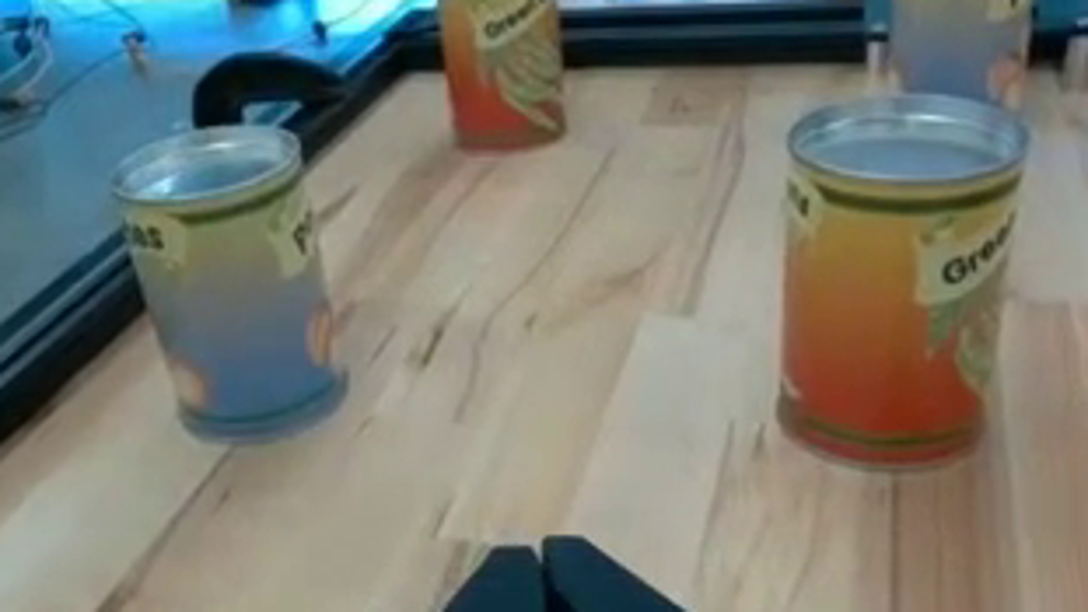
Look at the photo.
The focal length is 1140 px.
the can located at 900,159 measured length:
11.3 cm
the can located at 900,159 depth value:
32.0 cm
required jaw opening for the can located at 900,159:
6.1 cm
